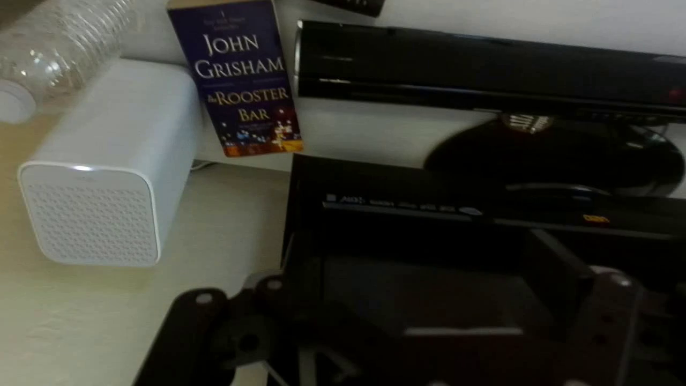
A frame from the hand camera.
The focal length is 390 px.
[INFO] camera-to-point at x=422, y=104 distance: 0.416 metres
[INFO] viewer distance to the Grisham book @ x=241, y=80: 0.437 metres
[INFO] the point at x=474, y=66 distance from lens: 0.405 metres
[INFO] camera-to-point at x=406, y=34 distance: 0.408 metres
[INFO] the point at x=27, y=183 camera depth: 0.314 metres
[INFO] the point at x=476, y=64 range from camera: 0.406 metres
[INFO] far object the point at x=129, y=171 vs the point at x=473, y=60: The point at x=473, y=60
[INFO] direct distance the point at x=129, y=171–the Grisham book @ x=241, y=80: 0.169 metres
